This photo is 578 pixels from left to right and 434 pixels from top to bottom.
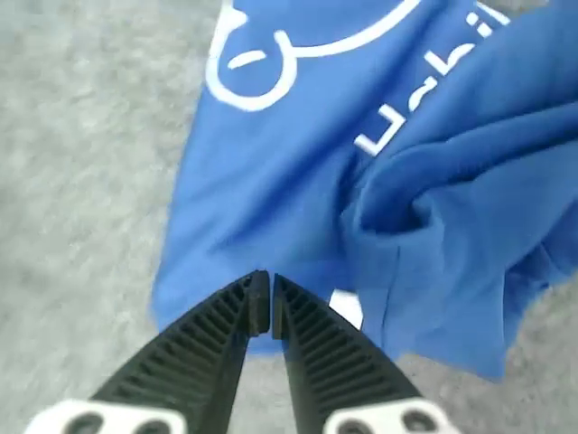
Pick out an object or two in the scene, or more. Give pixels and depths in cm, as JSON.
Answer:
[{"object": "blue shirt", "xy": [298, 173], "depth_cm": 15.2}]

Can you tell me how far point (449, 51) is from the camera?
0.148 m

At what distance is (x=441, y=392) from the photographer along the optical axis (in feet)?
0.682

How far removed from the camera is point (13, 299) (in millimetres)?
189

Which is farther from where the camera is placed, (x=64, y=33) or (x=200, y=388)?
(x=64, y=33)

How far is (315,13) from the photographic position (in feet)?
0.475

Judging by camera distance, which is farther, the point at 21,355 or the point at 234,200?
the point at 21,355

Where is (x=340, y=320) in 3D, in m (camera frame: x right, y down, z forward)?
(0.011, 0.027, 0.108)

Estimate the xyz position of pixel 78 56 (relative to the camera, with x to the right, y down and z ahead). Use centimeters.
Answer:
(-8.2, -6.0, 15.2)

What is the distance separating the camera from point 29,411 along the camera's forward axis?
21.0 centimetres

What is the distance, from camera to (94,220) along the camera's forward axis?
17.5cm

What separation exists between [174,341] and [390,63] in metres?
0.118

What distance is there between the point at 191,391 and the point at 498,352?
130 millimetres

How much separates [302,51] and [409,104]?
0.044 meters

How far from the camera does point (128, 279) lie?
185 mm

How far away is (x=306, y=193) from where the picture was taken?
155mm

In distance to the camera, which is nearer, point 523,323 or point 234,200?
point 234,200
